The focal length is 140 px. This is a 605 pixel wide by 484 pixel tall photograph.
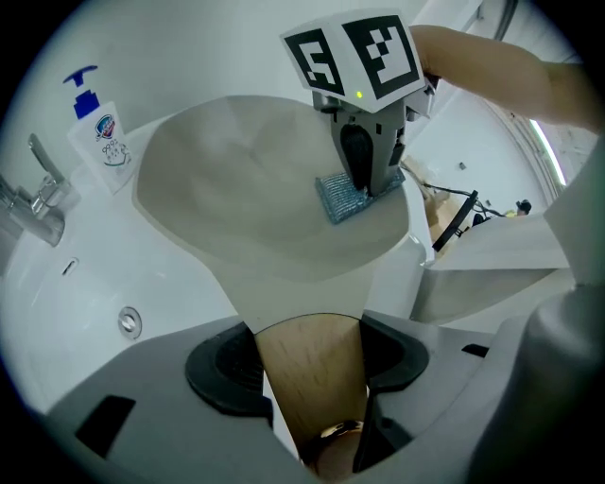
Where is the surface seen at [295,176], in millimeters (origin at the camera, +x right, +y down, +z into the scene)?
(-18, -114, 236)

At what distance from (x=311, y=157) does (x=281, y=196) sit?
0.339ft

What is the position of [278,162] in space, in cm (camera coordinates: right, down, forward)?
(-4.8, -14.0, 23.1)

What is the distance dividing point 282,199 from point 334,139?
115mm

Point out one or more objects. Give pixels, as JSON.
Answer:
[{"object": "blue-grey mesh scrubber", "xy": [342, 198]}]

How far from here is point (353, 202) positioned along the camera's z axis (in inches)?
7.55

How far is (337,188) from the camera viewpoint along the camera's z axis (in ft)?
0.67

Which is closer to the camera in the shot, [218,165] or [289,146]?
[218,165]

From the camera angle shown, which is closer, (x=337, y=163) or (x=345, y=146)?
(x=345, y=146)

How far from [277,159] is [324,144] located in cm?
9.2

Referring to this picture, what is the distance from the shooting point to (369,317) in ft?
0.28

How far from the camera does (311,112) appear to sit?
0.689 ft

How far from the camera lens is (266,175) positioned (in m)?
0.22

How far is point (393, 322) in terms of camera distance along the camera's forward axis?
2.90 inches

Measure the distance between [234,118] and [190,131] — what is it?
3.17 inches

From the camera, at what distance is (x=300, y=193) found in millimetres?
226

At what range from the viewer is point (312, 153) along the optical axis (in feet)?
0.79
